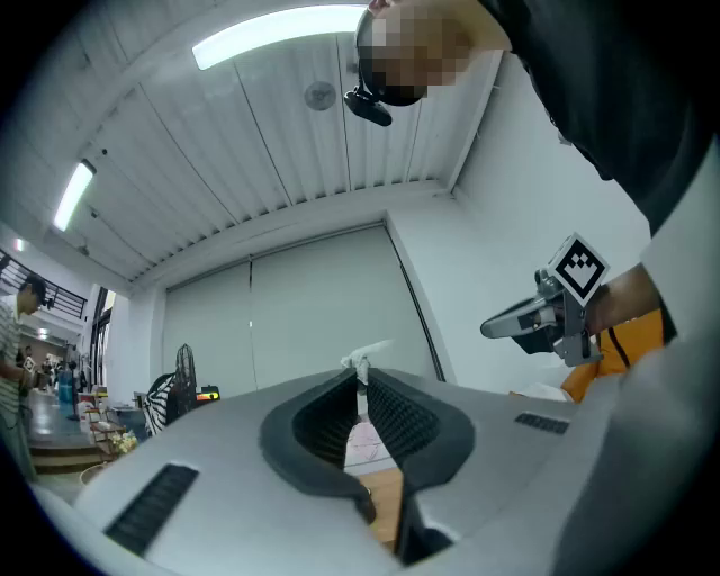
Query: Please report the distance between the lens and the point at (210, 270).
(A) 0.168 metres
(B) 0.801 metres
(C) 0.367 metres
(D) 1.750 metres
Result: D
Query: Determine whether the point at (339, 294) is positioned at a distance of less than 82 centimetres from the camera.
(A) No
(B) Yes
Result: A
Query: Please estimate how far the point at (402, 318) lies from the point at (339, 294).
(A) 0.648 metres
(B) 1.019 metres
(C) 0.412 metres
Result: A
